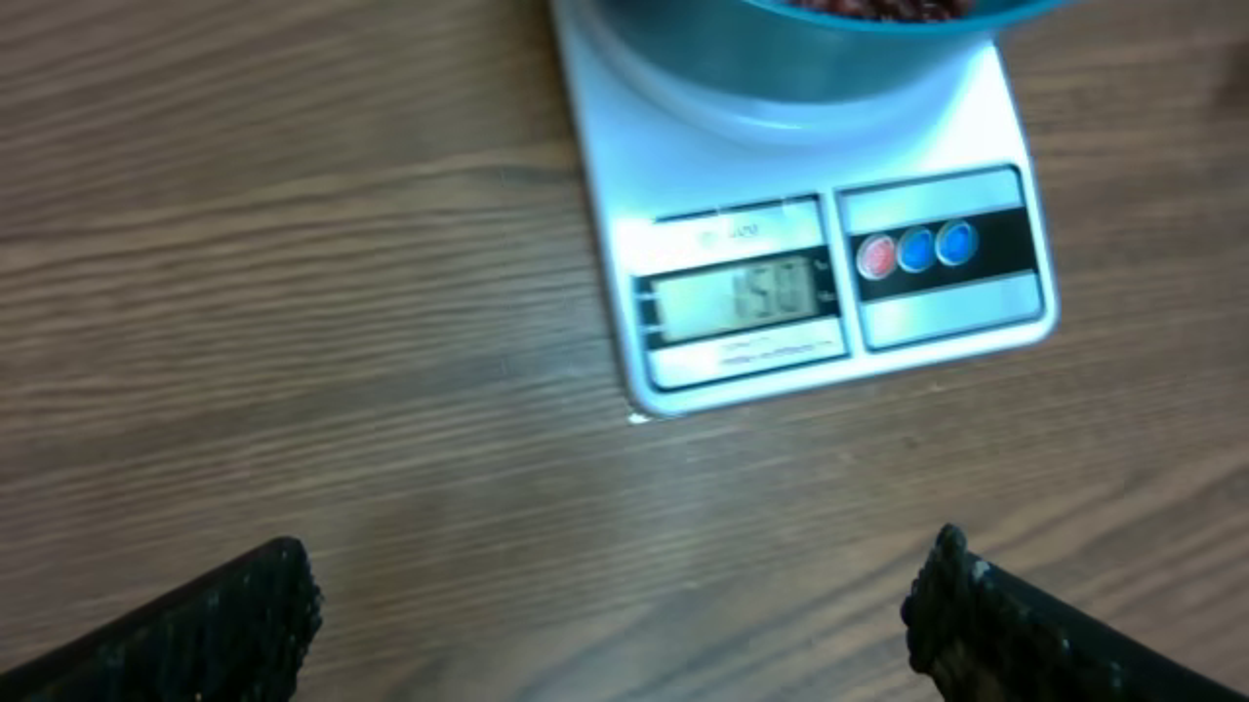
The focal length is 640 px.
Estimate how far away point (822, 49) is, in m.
0.141
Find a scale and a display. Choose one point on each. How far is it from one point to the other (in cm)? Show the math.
Scale: pixel (822, 231), depth ≈ 21.1 cm
Display: pixel (738, 299), depth ≈ 20.7 cm
Difference in the image plane ≈ 3.7 cm
Depth difference = 21.1 − 20.7 = 0.4 cm
Total distance = √(difference in the image plane² + depth difference²) = √(3.7² + 0.4²) = 3.7 cm
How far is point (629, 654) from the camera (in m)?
0.204
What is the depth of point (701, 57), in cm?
16.4
